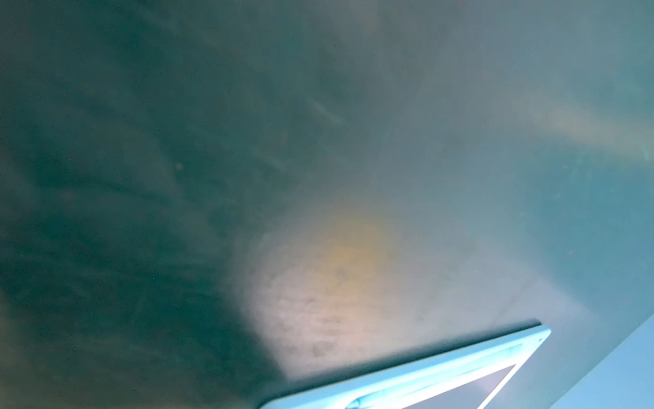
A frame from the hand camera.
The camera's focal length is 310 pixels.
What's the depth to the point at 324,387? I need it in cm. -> around 9.3 cm
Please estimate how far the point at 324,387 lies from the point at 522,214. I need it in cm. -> around 8.0 cm
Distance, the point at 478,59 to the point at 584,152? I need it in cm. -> around 6.5 cm
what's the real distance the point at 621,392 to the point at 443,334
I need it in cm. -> around 57.0 cm
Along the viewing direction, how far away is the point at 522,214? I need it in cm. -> around 10.4 cm
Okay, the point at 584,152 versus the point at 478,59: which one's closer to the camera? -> the point at 478,59
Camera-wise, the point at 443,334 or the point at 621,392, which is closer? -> the point at 443,334
